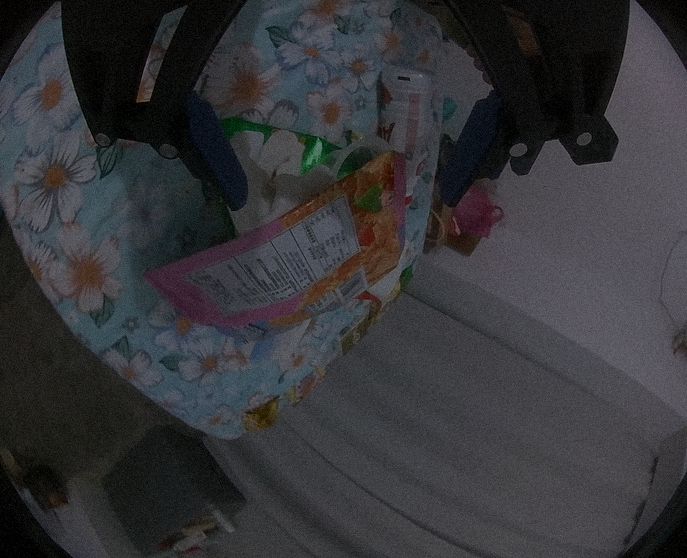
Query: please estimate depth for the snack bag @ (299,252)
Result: 164 mm
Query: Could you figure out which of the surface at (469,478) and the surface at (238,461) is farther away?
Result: the surface at (238,461)
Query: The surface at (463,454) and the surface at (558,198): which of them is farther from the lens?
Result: the surface at (558,198)
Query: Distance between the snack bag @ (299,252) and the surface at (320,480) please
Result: 984 mm
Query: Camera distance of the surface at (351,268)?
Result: 205 mm
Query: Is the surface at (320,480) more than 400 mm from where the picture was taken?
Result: yep
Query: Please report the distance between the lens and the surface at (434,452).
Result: 799 mm
